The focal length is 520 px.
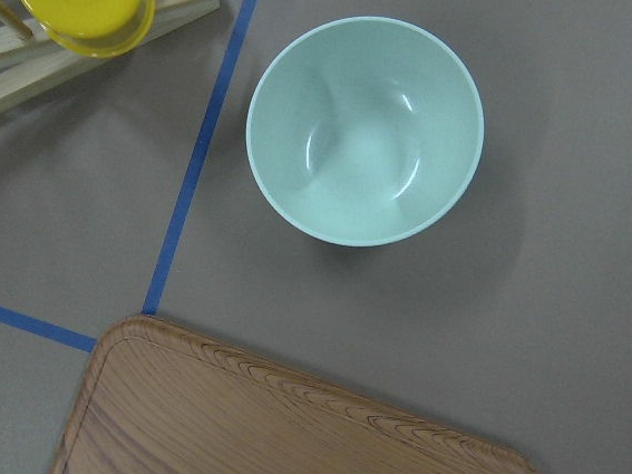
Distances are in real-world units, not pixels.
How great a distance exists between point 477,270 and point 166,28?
0.27 meters

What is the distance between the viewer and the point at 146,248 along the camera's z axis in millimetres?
361

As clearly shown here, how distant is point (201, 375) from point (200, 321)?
3.6cm

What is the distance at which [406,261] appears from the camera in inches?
13.21

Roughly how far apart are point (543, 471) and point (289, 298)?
0.19m

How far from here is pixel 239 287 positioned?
349 mm

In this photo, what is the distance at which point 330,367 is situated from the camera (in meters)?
0.33

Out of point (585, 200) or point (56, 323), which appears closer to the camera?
point (585, 200)

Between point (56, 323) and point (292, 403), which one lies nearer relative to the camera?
point (292, 403)

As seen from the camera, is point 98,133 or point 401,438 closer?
point 401,438

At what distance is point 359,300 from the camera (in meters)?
0.34

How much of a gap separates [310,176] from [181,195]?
0.09 m

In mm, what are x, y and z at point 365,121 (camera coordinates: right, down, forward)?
(32, -77, 341)

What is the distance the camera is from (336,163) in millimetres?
341

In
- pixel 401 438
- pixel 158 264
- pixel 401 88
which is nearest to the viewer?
pixel 401 438

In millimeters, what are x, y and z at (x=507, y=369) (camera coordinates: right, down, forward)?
(119, 82, 319)

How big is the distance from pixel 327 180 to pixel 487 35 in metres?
0.15

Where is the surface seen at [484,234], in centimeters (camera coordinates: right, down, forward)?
(10.8, -0.1, 33.1)

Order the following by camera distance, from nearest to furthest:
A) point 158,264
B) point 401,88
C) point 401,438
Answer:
1. point 401,438
2. point 401,88
3. point 158,264

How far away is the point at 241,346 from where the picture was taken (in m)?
0.34

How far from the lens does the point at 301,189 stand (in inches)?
12.95

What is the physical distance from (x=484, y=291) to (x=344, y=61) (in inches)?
6.66

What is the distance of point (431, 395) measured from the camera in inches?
12.72
